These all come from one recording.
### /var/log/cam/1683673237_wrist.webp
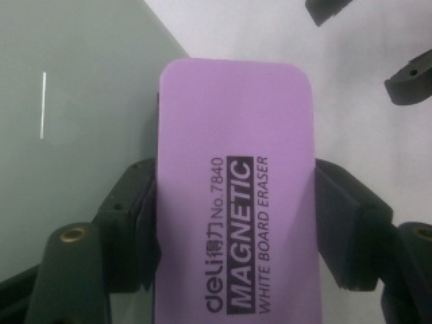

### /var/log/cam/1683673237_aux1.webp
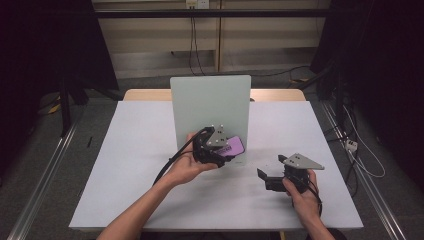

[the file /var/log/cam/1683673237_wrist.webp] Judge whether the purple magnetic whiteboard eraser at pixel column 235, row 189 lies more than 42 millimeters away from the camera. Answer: Yes
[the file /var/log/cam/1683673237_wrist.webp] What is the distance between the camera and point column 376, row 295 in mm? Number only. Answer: 156
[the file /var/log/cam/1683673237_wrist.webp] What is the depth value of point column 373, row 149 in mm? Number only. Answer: 199
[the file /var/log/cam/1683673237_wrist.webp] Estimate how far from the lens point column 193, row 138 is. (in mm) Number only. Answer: 80
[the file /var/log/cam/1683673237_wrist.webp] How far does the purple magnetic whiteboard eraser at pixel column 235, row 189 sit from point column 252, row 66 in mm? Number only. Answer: 36
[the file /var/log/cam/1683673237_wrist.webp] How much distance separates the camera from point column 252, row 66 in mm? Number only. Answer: 86
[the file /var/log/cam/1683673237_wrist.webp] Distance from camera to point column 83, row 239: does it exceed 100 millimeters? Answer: No
